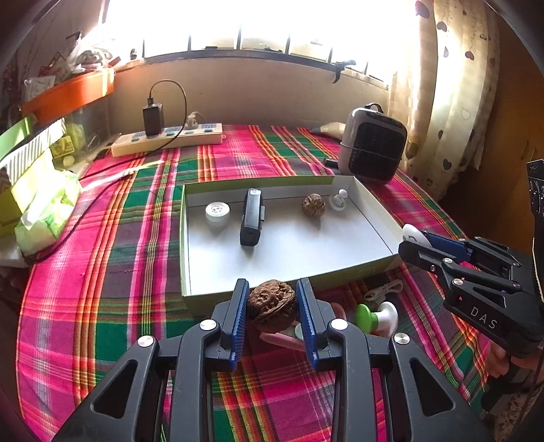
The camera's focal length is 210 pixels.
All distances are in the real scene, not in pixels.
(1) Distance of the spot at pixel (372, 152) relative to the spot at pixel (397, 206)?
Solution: 10.4 centimeters
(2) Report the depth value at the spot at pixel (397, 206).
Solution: 32.2 centimeters
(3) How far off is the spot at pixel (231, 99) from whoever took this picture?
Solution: 50.3 centimeters
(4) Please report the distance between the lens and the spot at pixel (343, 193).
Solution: 25.9 centimeters
